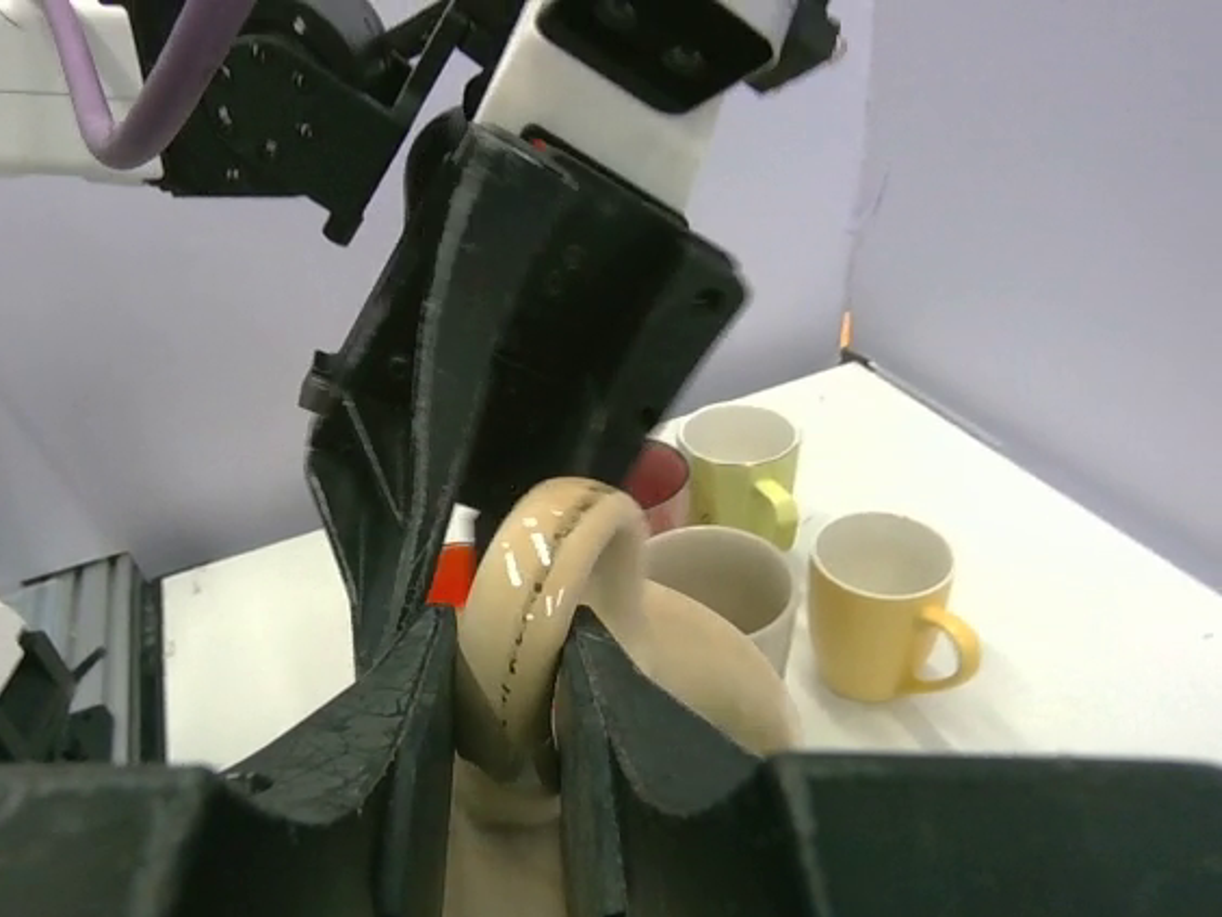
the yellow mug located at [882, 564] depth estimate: 20.9 inches
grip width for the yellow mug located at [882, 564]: 3.2 inches
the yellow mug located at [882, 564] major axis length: 4.4 inches
